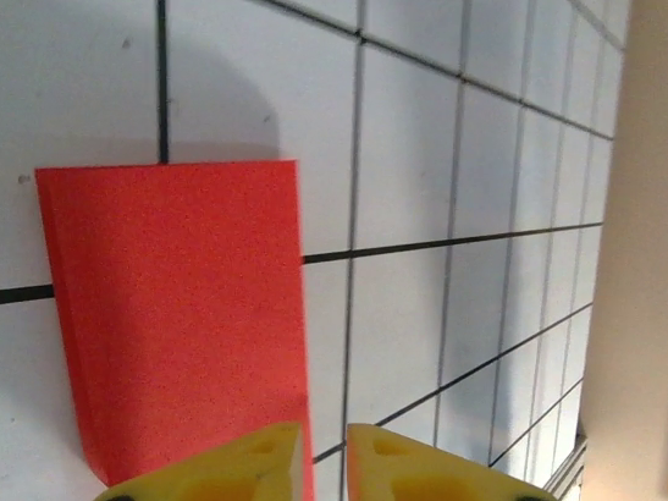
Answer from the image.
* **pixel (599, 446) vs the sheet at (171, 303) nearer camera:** the sheet at (171, 303)
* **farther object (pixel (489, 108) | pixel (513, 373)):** pixel (513, 373)
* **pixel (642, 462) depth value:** 66 centimetres
